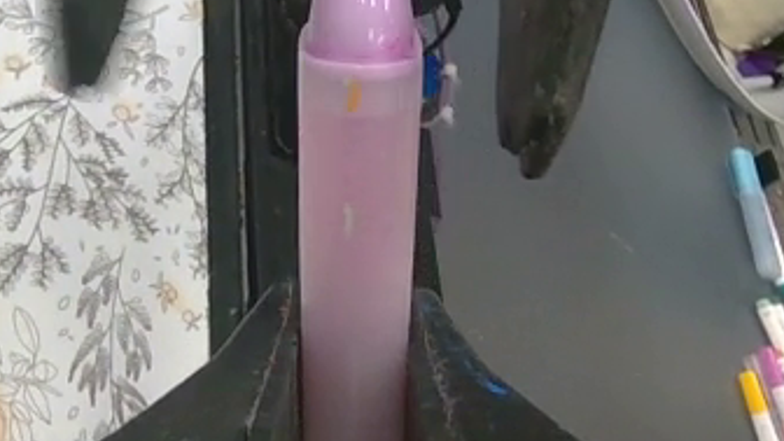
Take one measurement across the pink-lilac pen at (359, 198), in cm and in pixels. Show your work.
Actual size ≈ 1.4 cm
Edges: (299, 198), (414, 198)
Apparent size = 414 − 299 = 115 px
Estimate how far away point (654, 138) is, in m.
0.74
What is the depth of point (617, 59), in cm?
76.8
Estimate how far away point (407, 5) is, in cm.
10.1
